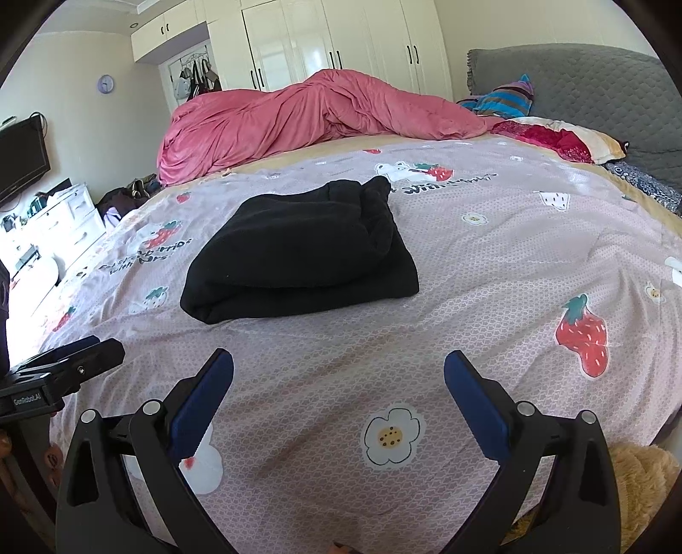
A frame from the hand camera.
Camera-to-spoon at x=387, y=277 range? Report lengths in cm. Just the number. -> No spoon visible
